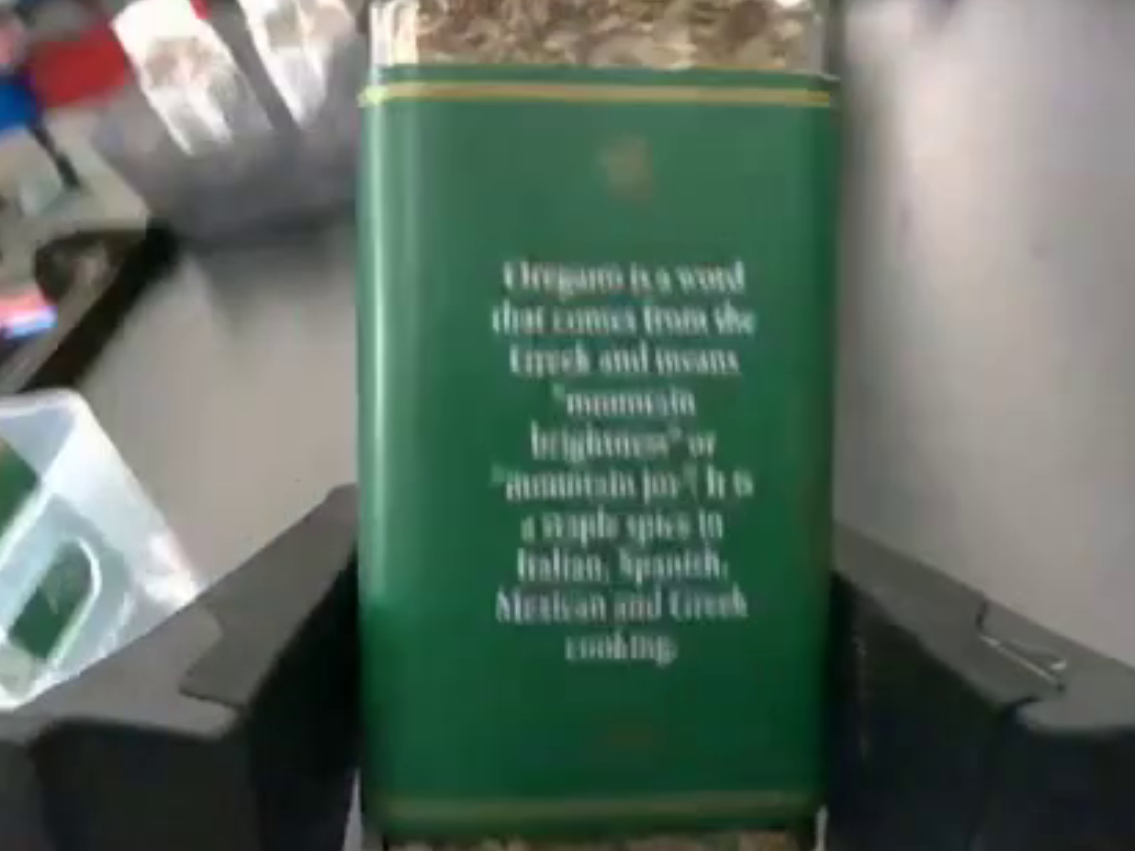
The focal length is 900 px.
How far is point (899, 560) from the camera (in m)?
0.083
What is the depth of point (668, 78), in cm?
7.4
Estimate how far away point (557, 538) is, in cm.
7.5
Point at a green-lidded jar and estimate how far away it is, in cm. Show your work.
Pixel: (601, 128)
Edge pixels: (362, 359), (830, 359)
Size in pixels = 830 − 362 = 468 px
Actual size ≈ 4.0 cm
Distance from the camera = focal length × actual size ÷ size in pixels = 900 × 4.0 ÷ 468 = 7.7 cm
